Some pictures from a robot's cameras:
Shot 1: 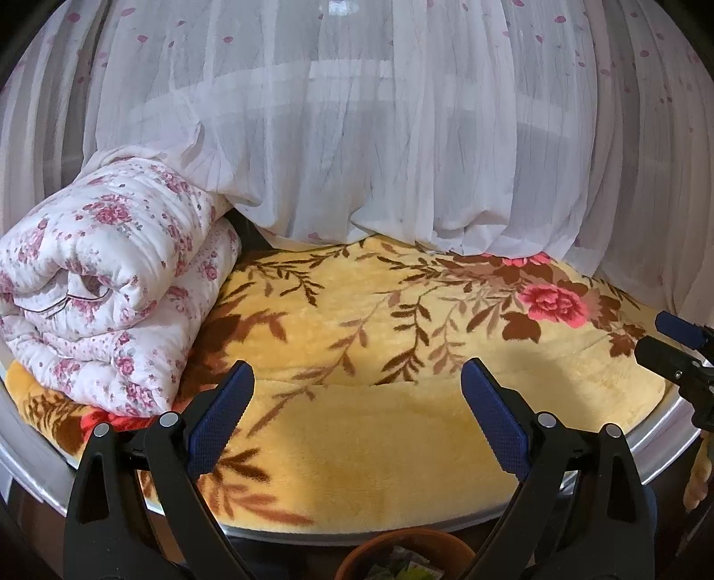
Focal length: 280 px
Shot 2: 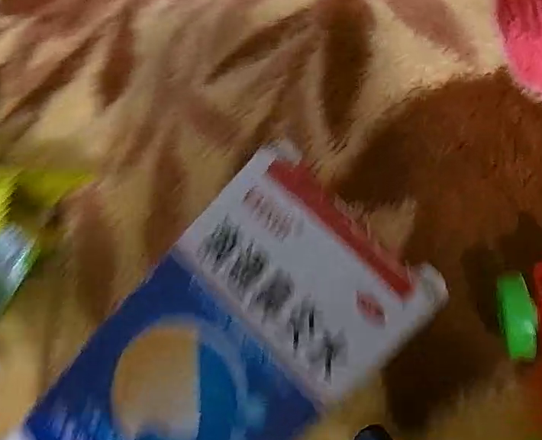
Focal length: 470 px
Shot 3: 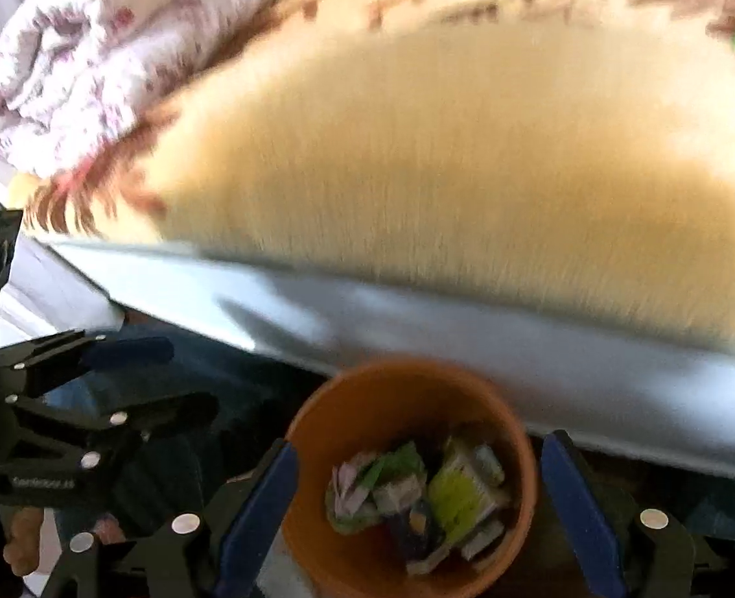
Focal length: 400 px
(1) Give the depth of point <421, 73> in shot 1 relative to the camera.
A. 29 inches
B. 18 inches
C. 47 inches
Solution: B.
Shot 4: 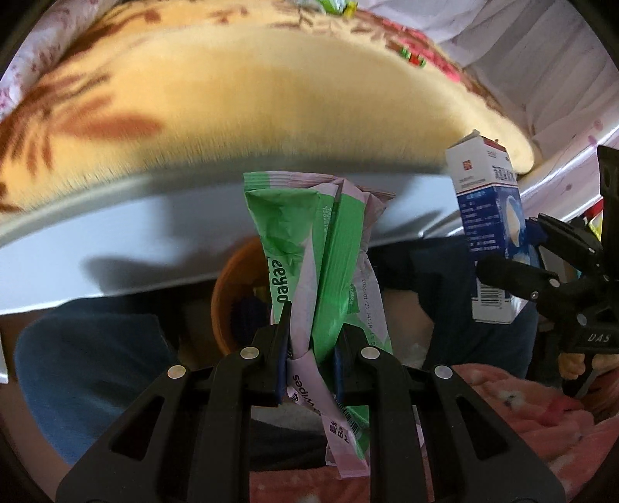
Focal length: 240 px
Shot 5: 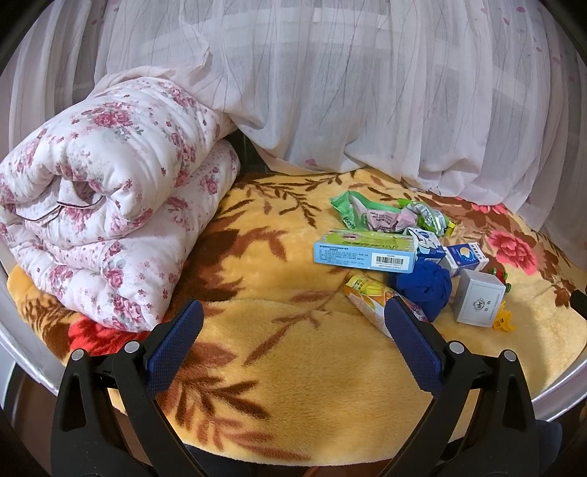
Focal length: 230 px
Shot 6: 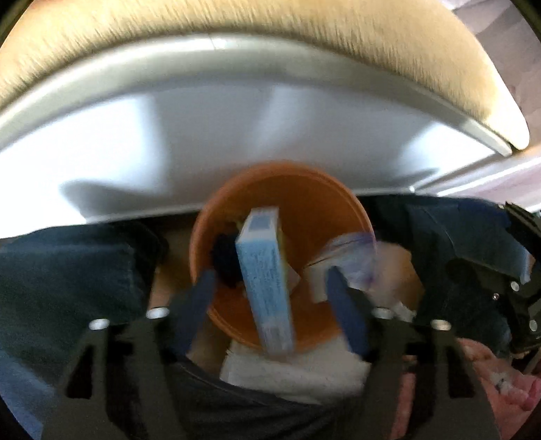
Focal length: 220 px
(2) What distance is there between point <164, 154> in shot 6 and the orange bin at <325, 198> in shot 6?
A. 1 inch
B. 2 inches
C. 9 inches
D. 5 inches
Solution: C.
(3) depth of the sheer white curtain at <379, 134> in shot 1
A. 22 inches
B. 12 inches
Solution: A.
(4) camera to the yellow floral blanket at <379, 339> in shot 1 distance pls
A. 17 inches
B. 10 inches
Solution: A.
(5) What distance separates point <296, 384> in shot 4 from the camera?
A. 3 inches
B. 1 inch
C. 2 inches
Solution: A.
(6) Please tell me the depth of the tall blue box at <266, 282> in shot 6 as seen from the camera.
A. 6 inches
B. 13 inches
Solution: A.
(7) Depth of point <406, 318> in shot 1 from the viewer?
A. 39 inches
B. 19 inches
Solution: B.
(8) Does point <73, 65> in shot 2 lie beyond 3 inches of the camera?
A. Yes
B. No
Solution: A.
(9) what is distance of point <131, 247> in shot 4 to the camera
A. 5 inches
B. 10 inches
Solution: B.
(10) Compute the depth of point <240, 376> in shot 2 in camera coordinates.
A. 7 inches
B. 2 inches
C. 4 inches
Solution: C.
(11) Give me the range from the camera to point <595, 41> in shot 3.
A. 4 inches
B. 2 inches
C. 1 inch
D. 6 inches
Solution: D.
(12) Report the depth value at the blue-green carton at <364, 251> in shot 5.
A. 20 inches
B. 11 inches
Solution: B.
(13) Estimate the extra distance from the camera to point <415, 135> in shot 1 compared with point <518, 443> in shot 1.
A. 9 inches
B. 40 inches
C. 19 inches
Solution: C.
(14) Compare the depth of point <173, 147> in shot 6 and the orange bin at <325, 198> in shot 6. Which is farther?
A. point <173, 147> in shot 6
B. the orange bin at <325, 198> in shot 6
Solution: B.
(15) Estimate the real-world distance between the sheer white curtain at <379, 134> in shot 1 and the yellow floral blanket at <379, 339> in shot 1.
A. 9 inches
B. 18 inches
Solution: B.
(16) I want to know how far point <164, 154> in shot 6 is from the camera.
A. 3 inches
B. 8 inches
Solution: B.
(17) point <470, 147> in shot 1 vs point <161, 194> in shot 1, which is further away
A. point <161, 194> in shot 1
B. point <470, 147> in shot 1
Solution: B.
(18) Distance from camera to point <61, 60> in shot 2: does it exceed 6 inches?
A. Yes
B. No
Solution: A.
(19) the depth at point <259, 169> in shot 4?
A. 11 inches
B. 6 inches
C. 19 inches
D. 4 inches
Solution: B.
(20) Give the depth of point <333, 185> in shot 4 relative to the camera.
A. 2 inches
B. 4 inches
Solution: B.
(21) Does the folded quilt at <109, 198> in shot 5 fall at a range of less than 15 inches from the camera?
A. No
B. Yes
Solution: B.
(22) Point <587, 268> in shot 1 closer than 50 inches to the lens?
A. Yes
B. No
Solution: A.
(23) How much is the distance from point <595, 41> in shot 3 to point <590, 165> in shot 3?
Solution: 4 inches
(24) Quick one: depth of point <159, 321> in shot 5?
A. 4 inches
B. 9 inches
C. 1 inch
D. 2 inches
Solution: B.
